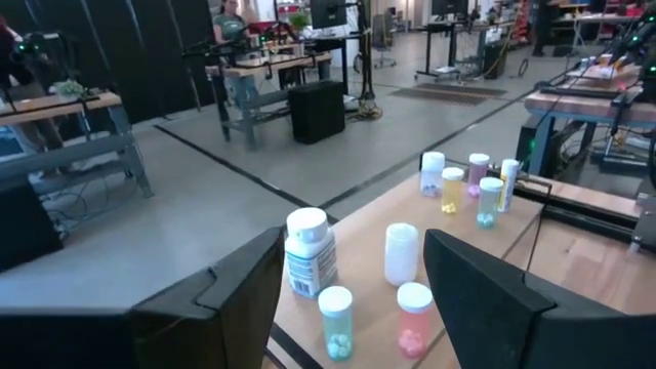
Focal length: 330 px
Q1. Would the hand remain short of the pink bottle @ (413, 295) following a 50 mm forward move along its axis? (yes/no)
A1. Yes.

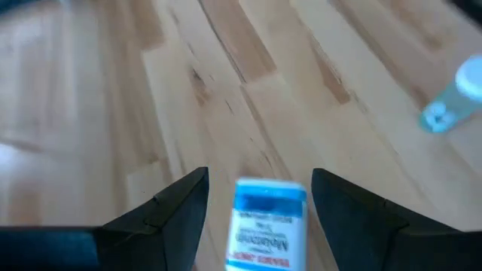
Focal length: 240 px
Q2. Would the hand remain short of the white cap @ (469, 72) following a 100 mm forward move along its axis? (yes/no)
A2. No.

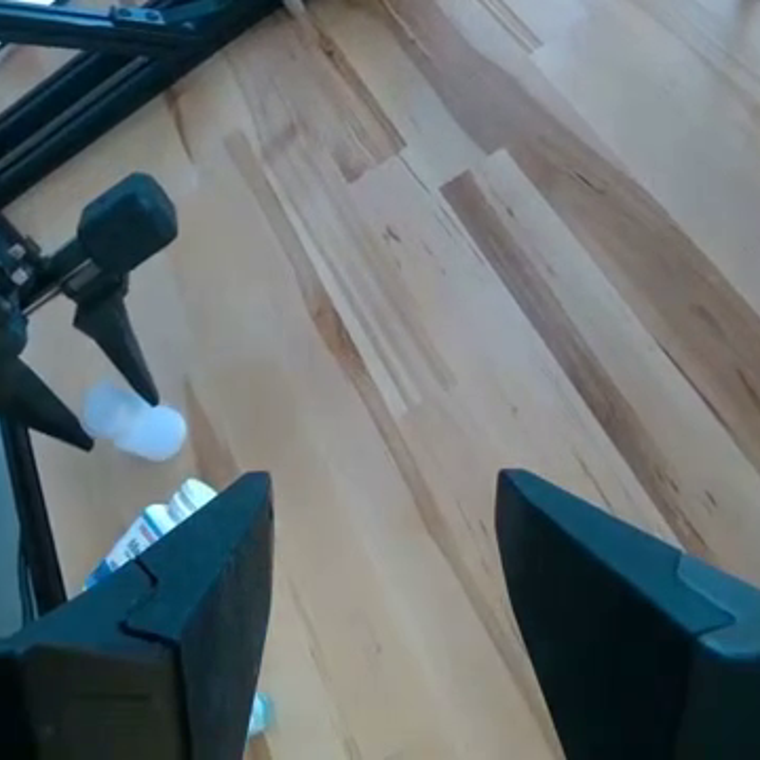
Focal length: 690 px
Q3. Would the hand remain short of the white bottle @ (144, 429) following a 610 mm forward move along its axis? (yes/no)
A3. No.

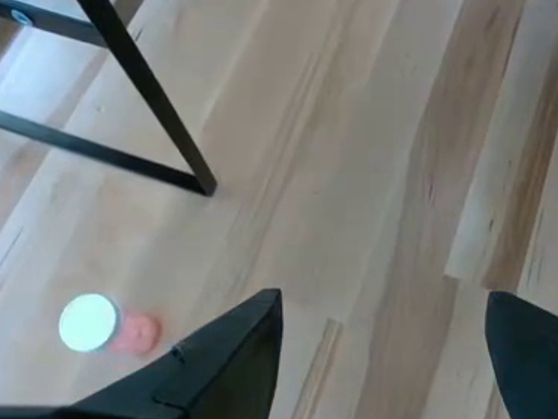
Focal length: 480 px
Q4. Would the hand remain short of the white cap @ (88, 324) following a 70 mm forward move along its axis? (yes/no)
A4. Yes.

